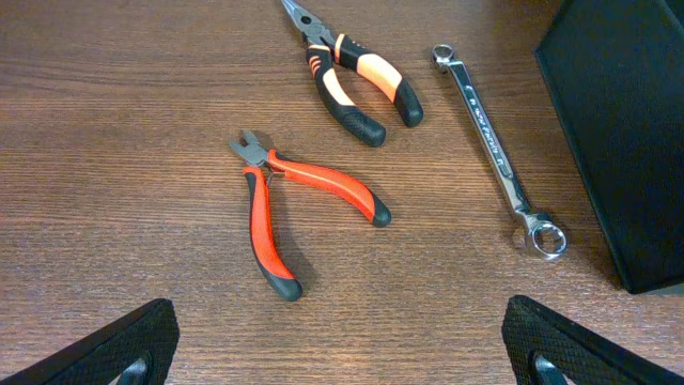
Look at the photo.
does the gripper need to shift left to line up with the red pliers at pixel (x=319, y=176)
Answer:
yes
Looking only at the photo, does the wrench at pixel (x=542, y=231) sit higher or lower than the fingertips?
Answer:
higher
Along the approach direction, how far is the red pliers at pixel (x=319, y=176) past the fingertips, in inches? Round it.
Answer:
4
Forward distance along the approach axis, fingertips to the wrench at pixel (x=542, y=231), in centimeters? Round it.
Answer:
9
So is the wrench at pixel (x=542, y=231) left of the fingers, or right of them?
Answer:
right
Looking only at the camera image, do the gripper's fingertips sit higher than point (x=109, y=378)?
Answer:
yes
